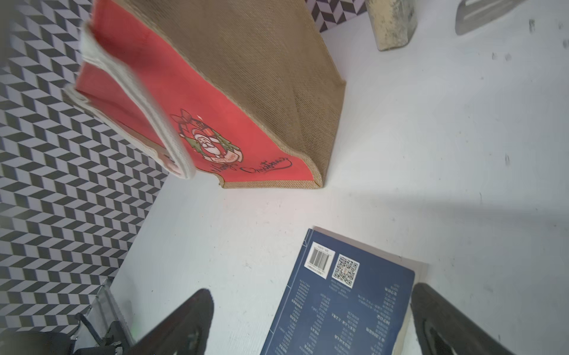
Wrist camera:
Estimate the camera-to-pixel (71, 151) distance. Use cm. About 50.4 cm
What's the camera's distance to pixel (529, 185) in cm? About 16.1 cm
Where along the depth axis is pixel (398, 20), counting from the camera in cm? About 27.6 cm
